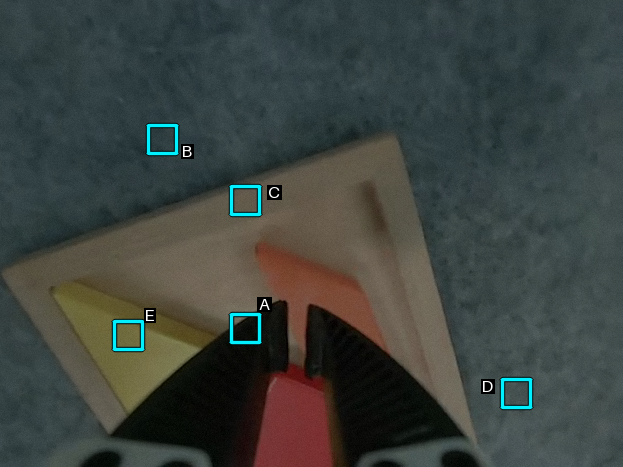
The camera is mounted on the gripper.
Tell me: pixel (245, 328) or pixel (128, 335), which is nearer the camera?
pixel (245, 328)
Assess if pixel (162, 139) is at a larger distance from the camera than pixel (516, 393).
no
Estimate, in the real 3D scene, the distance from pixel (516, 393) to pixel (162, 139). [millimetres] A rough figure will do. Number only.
151
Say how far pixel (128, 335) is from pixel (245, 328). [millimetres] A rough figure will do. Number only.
48
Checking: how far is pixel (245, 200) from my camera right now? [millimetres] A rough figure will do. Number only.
122
